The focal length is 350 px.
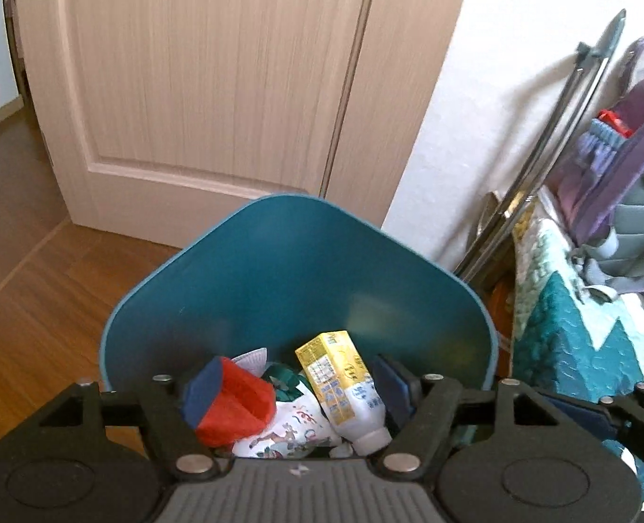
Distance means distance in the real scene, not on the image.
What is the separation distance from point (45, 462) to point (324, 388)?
312 millimetres

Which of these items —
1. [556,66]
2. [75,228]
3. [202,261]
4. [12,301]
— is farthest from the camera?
[75,228]

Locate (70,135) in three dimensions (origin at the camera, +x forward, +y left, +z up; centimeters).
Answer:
(57.3, 52.4, 27.5)

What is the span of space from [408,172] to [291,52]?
1.102 feet

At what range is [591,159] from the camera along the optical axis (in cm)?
39.5

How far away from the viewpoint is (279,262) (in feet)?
1.09

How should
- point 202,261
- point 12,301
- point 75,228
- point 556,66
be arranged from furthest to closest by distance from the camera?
1. point 75,228
2. point 12,301
3. point 556,66
4. point 202,261

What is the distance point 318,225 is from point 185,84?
393mm

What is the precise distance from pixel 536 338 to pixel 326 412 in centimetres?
27.4

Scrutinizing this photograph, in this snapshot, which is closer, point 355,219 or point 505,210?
point 355,219

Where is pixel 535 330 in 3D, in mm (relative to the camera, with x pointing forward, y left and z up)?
(386, -273, -85)

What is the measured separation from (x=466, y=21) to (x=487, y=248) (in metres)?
0.39

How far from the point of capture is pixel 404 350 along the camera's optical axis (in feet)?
1.08

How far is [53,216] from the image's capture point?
788mm

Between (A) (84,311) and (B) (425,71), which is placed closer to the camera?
(B) (425,71)

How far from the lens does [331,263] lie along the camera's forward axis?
0.33 metres

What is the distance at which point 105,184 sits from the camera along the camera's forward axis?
666 millimetres

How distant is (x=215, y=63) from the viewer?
471 mm

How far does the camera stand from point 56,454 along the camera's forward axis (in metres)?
0.05

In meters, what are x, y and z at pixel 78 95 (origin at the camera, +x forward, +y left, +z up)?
(0.512, 0.466, 0.333)

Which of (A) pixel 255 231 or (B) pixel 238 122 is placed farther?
(B) pixel 238 122

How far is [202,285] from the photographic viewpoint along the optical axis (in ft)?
0.90

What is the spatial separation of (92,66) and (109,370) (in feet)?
1.94
